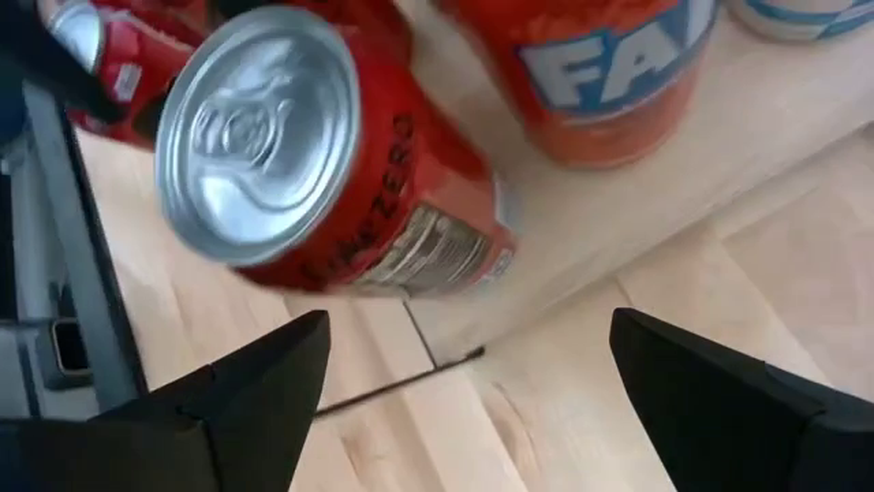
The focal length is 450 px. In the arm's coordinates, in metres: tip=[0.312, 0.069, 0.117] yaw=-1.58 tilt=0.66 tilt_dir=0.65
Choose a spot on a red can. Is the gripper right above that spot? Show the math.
Red can: at (329, 190)
Spot straight below the gripper: (560, 321)
Gap right in the image ≈ -0.011 m
Gap up in the image ≈ 0.025 m
Image right, in the arm's axes = (cos(yaw), sin(yaw)) = (cos(-1.58), sin(-1.58)) = (-0.009, -1.000)
Image up, in the arm's axes = (-sin(yaw), cos(yaw)) = (1.000, -0.009)
Move = gap right * image right + gap up * image up = -0.011 * (-0.009, -1.000) + 0.025 * (1.000, -0.009) = (0.025, 0.011) m
Goal = tip + move = (0.312, 0.069) + (0.025, 0.011) = (0.337, 0.080) m
Length of the move = sqrt(0.025^2 + 0.011^2) = 0.027 m
Lined up (within 0.02 m)? 0.027 >= 0.02, so no
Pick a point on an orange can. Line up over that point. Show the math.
Orange can: at (593, 60)
Spot straight below the gripper: (560, 321)
Gap right in the image ≈ 0.031 m
Gap up in the image ≈ 0.058 m
Image right, in the arm's axes = (cos(yaw), sin(yaw)) = (cos(-1.58), sin(-1.58)) = (-0.009, -1.000)
Image up, in the arm's axes = (-sin(yaw), cos(yaw)) = (1.000, -0.009)
Move = gap right * image right + gap up * image up = 0.031 * (-0.009, -1.000) + 0.058 * (1.000, -0.009) = (0.058, -0.032) m
Goal = tip + move = (0.312, 0.069) + (0.058, -0.032) = (0.370, 0.037) m
Length of the move = sqrt(0.058^2 + (-0.032)^2) = 0.066 m
Lined up already (within 0.02 m)? 0.066 >= 0.02, so no
